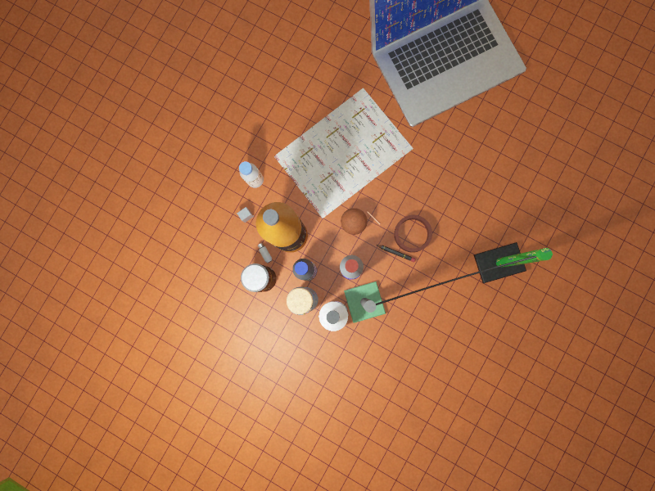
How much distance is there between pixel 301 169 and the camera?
1236 millimetres

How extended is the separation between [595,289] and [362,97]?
76.2cm

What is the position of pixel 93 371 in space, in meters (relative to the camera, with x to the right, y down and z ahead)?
(-0.599, 0.322, 1.213)

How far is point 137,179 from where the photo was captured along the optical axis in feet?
4.120

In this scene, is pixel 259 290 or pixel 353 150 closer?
pixel 259 290

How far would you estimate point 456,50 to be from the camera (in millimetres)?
1234

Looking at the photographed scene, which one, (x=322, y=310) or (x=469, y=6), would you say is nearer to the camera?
(x=322, y=310)

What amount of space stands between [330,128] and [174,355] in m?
0.711

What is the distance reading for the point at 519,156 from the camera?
3.975ft

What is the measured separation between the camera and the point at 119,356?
3.980 feet

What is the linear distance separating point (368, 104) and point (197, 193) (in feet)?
1.658

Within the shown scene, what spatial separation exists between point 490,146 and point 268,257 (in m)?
0.637

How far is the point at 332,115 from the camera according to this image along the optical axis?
124.6 centimetres

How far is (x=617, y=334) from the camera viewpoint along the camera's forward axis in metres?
1.158

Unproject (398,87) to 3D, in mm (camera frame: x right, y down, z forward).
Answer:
(184, -410, 1232)

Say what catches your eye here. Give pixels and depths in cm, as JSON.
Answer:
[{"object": "jar", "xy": [301, 300], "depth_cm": 105.5}, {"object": "can", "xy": [258, 277], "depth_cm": 109.2}, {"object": "bottle", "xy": [333, 316], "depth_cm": 106.0}]

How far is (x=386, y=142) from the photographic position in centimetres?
123.2
